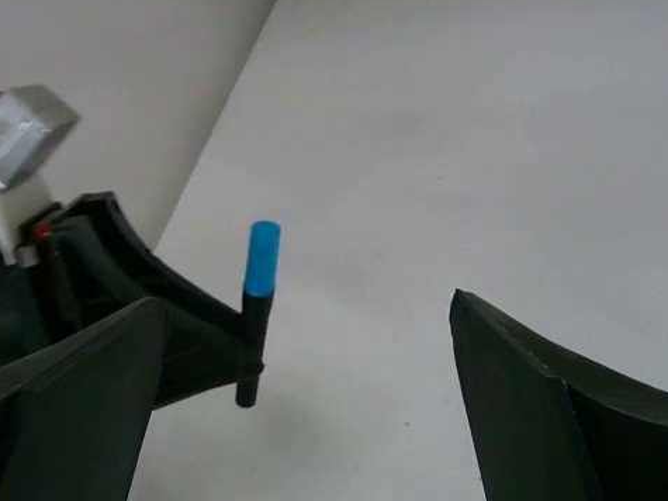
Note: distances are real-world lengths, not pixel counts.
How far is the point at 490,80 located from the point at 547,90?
0.061m

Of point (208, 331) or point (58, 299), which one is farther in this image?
point (208, 331)

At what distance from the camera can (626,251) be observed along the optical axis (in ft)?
1.245

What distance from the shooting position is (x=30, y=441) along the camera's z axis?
0.082m

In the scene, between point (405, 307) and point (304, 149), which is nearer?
point (405, 307)

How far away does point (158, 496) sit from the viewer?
1.894ft

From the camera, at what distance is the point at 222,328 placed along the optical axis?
11.38 inches

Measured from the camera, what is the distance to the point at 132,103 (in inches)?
28.70

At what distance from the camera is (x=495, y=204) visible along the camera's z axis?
45.8 cm

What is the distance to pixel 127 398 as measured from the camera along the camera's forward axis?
0.120 m

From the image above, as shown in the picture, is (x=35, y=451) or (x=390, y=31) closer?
(x=35, y=451)

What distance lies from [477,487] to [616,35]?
1.202ft

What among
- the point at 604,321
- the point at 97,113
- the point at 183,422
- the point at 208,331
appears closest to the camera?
the point at 208,331

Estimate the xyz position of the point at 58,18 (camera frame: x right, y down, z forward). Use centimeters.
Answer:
(-33.0, -27.7, 64.9)

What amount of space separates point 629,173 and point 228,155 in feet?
1.635

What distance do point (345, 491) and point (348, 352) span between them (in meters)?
0.113

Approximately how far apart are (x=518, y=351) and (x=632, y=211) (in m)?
0.339

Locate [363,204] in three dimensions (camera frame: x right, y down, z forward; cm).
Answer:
(2.9, -4.6, 55.2)

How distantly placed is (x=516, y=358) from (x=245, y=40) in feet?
2.665

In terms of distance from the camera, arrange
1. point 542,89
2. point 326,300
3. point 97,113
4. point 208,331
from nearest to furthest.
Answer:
point 208,331 < point 542,89 < point 326,300 < point 97,113

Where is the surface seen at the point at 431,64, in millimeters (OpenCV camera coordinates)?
(100, -192, 567)

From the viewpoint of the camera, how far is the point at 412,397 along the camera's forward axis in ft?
1.441

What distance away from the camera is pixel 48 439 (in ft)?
0.286
